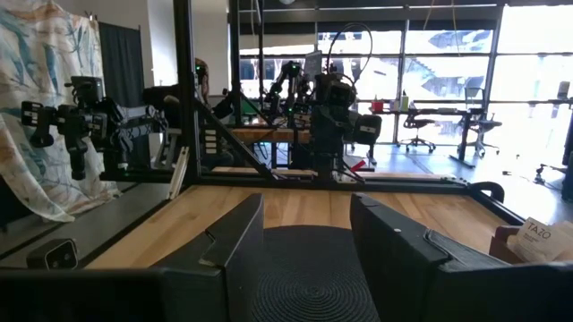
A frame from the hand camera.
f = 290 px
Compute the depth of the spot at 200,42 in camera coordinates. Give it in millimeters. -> 3256
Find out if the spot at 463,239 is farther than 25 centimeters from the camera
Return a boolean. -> True
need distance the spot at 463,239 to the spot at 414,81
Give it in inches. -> 163.7
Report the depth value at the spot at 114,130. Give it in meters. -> 0.770
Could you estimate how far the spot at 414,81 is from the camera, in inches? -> 163.8
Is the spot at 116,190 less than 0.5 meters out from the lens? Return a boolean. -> False
